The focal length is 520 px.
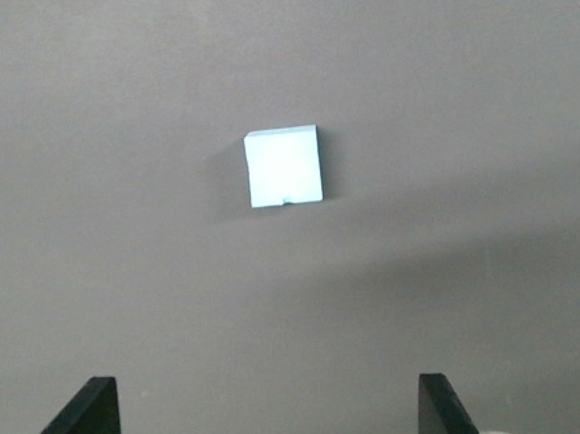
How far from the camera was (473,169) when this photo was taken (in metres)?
0.481

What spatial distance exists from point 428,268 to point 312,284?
0.377 ft

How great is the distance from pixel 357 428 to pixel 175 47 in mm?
424

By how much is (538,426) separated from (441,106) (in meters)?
0.355

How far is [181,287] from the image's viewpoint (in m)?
0.516

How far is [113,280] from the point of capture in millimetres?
516

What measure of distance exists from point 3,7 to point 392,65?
35.2 centimetres

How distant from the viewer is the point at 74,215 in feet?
1.649

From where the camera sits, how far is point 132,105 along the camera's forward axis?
1.566 feet

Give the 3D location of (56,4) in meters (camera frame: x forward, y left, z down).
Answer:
(0.459, 0.208, -0.189)

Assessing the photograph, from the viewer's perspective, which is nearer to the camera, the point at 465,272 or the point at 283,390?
the point at 465,272

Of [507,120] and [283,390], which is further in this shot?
[283,390]

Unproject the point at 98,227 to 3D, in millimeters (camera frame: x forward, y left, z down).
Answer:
(504, 186, 10)

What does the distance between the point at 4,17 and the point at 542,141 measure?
503mm

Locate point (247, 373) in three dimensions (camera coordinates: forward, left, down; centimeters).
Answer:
(53.5, 4.4, 16.2)

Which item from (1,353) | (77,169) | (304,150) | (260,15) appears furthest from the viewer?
(1,353)

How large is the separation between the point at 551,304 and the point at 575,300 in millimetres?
24

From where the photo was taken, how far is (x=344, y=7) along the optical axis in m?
0.452

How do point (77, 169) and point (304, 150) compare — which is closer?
point (304, 150)

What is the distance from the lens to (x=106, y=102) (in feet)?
1.566

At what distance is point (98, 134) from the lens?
48.4 cm

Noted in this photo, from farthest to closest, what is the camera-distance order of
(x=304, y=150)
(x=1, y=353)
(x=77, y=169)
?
(x=1, y=353) → (x=77, y=169) → (x=304, y=150)

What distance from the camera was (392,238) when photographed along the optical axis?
1.635 feet
